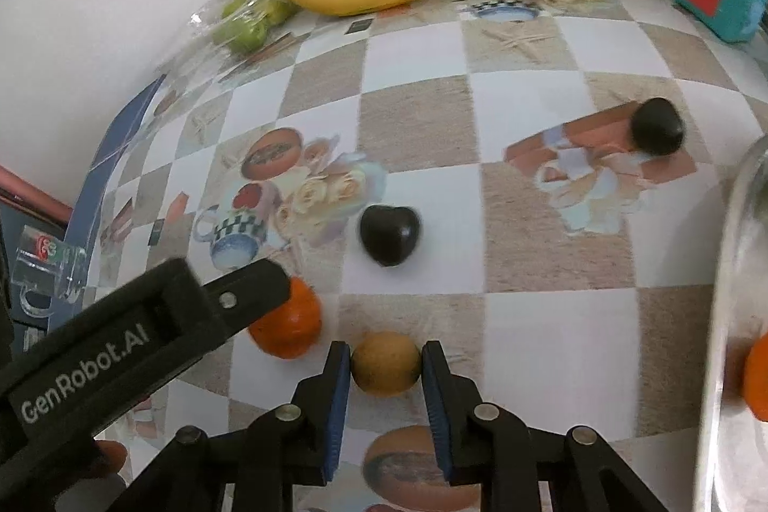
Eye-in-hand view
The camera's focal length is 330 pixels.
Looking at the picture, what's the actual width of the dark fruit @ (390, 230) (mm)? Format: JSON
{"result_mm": 25}
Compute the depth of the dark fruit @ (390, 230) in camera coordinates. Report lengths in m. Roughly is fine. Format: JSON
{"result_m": 0.13}
